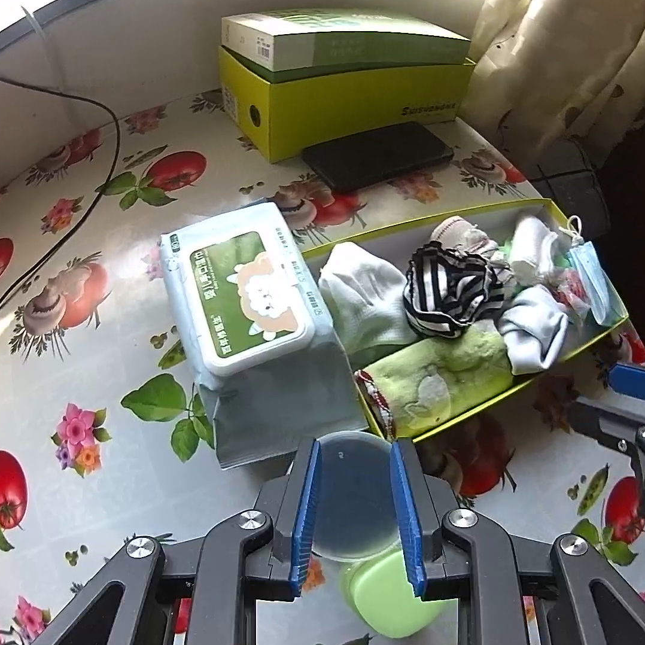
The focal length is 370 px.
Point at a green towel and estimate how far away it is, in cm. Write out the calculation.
Position in the image: (436, 379)
Opposite edges: (419, 341), (457, 415)
Apparent size = √((457 − 419)² + (415 − 341)²) = 83 px
True size ≈ 5.7 cm
Depth = focal length × true size ÷ apparent size = 370 × 5.7 ÷ 83 = 25.4 cm
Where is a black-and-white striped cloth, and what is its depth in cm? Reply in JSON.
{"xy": [452, 289], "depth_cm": 25.0}
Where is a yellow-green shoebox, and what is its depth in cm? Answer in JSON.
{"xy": [286, 117], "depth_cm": 29.3}
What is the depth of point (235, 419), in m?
0.201
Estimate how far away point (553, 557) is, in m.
0.063
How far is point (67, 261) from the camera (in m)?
0.267
